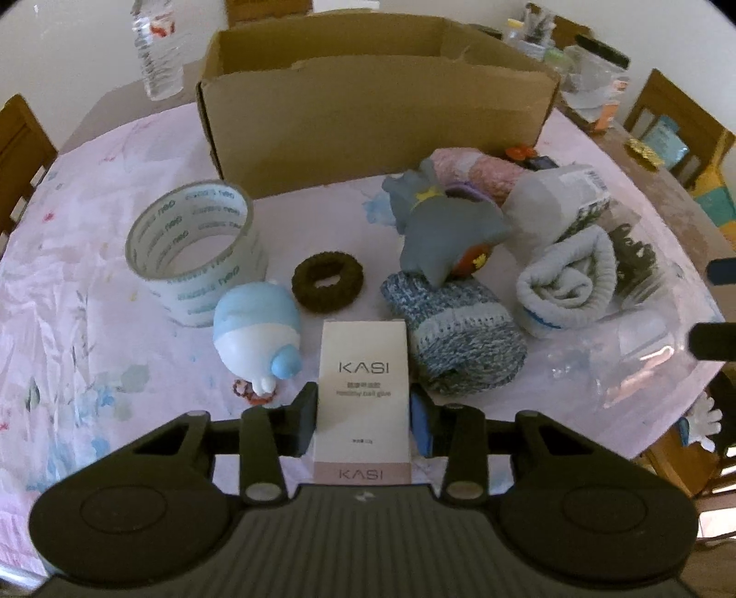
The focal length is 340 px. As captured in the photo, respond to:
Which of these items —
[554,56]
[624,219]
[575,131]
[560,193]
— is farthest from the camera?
[554,56]

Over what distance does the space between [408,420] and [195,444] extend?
8.8 centimetres

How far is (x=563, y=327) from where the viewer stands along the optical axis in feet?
0.499

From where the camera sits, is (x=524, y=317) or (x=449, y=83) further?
(x=449, y=83)

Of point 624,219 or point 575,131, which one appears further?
point 575,131

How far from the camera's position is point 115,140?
30.9cm

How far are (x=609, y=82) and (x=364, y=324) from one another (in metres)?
0.495

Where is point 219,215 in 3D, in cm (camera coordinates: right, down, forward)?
(-9.9, -6.4, 21.4)

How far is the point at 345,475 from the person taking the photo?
0.127 meters

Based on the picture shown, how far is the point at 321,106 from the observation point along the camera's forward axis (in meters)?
0.197

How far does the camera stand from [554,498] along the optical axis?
51 mm

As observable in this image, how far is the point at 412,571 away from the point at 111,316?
23.5 centimetres

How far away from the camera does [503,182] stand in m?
0.215

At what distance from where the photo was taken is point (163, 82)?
0.369 metres

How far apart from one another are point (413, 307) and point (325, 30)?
1.177 ft

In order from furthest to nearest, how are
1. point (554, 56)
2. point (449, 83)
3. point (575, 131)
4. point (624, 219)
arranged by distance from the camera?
1. point (554, 56)
2. point (575, 131)
3. point (624, 219)
4. point (449, 83)

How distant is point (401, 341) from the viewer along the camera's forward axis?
156 millimetres

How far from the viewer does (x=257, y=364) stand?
150 millimetres

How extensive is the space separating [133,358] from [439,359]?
0.177 metres

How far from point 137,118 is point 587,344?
58.6 cm

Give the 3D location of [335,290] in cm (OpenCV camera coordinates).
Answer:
(-1.6, -1.1, 19.3)

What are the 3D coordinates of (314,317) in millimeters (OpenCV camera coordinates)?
(-28, 5, 196)
